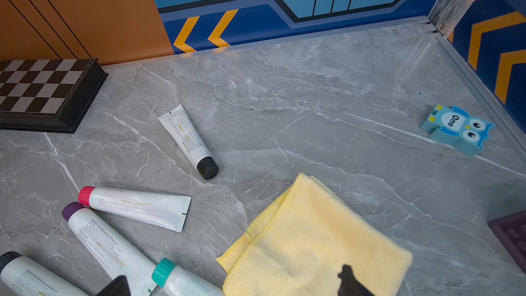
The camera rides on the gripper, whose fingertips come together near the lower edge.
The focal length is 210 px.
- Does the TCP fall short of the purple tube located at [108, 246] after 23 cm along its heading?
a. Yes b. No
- b
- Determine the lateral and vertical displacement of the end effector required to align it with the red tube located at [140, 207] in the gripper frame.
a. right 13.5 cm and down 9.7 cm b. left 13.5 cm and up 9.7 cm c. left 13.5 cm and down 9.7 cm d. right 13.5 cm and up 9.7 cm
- c
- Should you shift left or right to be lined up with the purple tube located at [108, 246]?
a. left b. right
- a
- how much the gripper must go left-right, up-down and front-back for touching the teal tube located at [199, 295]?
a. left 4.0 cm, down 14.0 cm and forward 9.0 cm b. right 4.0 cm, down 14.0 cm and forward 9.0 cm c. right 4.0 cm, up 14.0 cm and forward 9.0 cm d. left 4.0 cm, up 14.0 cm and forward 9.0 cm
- a
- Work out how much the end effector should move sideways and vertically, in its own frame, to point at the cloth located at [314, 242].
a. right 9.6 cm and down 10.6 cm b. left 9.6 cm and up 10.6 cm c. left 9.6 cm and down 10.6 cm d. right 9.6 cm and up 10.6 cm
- a
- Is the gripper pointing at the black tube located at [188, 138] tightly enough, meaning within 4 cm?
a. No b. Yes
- a
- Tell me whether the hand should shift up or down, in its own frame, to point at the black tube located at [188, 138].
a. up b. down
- b
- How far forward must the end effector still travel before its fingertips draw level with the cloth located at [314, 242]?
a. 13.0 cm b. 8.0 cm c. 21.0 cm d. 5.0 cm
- a
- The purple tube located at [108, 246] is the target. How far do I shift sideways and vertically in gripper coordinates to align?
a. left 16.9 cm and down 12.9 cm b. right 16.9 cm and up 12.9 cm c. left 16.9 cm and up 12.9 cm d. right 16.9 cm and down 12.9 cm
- a
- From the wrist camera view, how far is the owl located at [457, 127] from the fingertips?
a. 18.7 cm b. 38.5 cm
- b
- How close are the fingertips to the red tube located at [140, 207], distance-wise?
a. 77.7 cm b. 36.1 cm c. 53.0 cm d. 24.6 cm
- d
